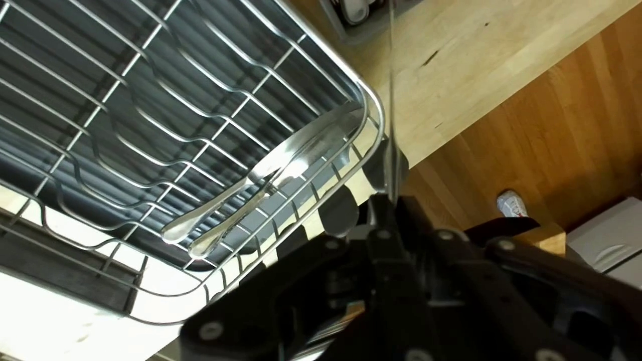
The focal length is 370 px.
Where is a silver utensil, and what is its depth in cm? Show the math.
Pixel: (177, 229)
Endpoints: (163, 239), (355, 102)
Size in pixels = √((355 - 163)² + (239 - 102)²) = 236 px
Real size ≈ 24.5 cm
Depth = focal length × real size / size in pixels = 370 × 24.5 / 236 = 38.4 cm
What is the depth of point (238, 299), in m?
0.095
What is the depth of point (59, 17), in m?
0.291
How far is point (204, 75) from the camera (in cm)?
33.4
